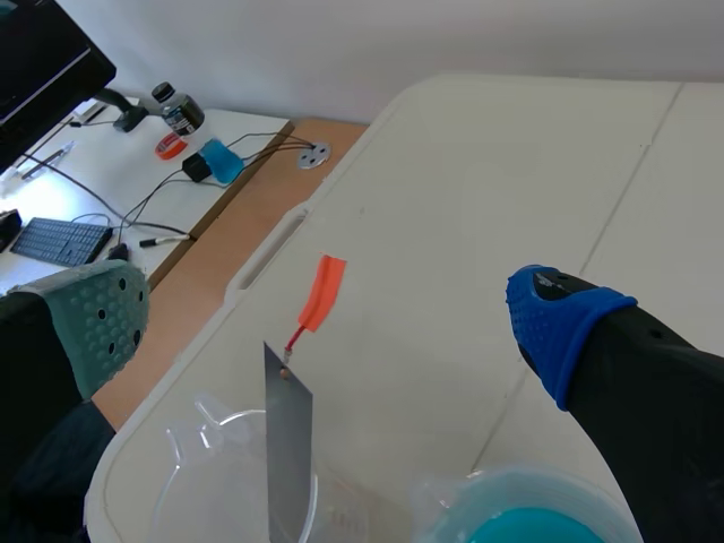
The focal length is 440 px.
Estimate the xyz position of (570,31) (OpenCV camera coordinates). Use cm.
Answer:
(23.3, -27.5, 50.4)

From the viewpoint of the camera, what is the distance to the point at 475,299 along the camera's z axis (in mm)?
317

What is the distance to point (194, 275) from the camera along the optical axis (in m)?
0.831

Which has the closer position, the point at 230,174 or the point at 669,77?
the point at 669,77

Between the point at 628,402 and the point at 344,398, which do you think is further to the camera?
the point at 344,398

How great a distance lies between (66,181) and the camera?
1.313 m

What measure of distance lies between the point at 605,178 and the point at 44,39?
4.174 feet

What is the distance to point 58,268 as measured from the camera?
1029 mm

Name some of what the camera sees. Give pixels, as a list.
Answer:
- orange handle [322,290]

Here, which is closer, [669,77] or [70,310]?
[70,310]

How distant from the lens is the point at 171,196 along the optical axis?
1007 millimetres

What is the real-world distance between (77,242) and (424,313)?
3.367 ft

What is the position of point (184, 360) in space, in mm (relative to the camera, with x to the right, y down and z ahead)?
(-164, 81, 393)

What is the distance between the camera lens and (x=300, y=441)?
20.3 centimetres

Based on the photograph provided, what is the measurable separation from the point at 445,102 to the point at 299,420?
37.1 centimetres

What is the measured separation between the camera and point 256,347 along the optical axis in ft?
1.219

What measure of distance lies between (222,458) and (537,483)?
0.226m

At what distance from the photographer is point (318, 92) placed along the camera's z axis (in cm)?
88.8
